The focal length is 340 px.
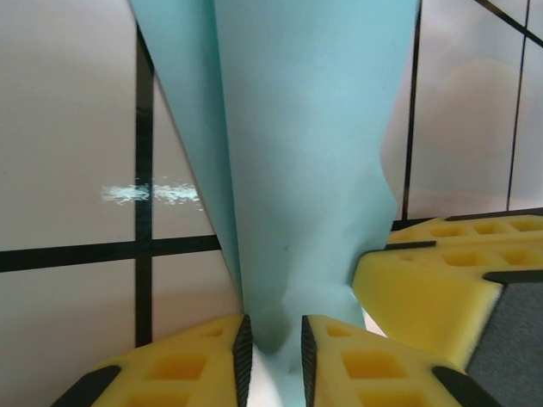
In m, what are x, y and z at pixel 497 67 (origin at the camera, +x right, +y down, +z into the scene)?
(0.114, -0.068, 0.170)

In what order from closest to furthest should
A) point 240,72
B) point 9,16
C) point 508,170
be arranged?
point 9,16, point 240,72, point 508,170

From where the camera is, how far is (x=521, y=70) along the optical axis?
0.613 feet

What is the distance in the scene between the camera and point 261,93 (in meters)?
0.088

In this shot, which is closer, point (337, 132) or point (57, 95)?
point (57, 95)

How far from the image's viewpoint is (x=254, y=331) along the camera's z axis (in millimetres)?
96

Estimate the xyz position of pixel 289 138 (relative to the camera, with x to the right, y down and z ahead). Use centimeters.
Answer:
(0.5, -1.8, 9.4)

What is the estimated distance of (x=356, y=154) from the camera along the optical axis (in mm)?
110

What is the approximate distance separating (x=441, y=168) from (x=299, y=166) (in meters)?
0.083

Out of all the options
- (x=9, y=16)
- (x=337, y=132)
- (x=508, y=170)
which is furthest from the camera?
(x=508, y=170)

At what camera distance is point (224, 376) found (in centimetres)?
6.4

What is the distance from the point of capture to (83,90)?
0.068 metres

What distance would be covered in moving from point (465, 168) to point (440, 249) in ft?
0.254

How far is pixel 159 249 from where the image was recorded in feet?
0.261

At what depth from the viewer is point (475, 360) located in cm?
8.2

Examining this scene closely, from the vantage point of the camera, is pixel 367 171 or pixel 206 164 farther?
pixel 367 171

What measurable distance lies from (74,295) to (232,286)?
3.8cm

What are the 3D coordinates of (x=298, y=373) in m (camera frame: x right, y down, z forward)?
(0.008, 0.053, 0.106)

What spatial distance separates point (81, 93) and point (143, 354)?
5.4 cm

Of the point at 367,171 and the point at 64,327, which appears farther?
the point at 367,171

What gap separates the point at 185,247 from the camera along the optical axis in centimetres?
8.3

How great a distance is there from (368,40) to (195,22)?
0.058m

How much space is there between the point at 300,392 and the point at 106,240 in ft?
0.254
